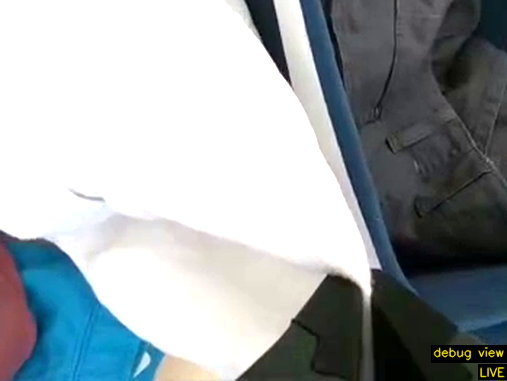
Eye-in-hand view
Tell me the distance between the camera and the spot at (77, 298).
about 30.9 cm
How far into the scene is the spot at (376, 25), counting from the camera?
about 28.5 cm
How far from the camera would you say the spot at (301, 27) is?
about 19.1 cm
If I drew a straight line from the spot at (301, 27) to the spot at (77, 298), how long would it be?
about 22.0 cm
